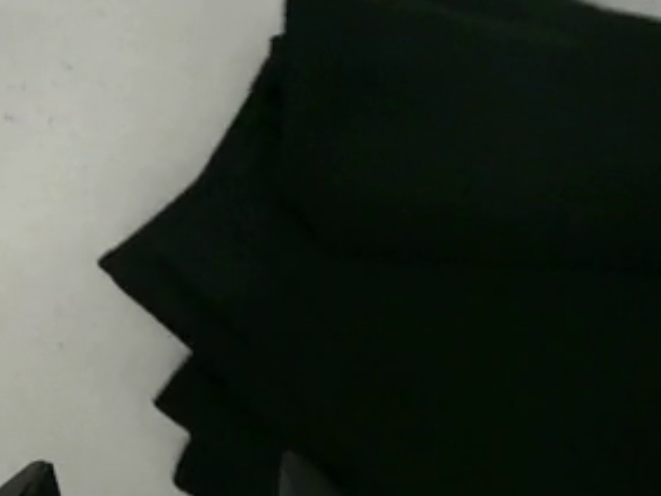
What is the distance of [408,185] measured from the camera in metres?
0.234

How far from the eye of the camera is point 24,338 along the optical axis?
10.82 inches

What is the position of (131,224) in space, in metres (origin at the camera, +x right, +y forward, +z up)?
(-0.059, 0.269, 0.007)

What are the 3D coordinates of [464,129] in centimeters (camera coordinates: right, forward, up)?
(3.1, 23.1, 2.8)

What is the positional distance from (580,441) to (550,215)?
56mm

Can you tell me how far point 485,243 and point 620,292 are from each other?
0.111 ft

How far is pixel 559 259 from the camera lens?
0.234 meters

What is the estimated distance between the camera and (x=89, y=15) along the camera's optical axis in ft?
0.909

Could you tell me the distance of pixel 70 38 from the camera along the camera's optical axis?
0.278 m

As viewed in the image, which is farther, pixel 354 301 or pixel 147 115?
pixel 147 115

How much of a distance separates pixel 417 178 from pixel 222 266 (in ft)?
0.200

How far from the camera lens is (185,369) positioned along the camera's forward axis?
0.259 m

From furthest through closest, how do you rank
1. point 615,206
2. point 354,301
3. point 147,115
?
point 147,115, point 354,301, point 615,206

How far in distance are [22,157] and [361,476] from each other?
0.142 metres

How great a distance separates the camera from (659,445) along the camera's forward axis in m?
0.228

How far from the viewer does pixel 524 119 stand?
0.749ft

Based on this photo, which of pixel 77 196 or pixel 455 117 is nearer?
pixel 455 117

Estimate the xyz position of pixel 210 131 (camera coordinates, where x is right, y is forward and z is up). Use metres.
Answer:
(-0.035, 0.265, 0.033)

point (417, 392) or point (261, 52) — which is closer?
point (417, 392)

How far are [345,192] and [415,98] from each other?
28 mm

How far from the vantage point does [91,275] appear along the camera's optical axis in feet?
0.888

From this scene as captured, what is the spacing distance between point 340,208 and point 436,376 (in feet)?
0.163

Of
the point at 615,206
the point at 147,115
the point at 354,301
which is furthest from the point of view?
the point at 147,115
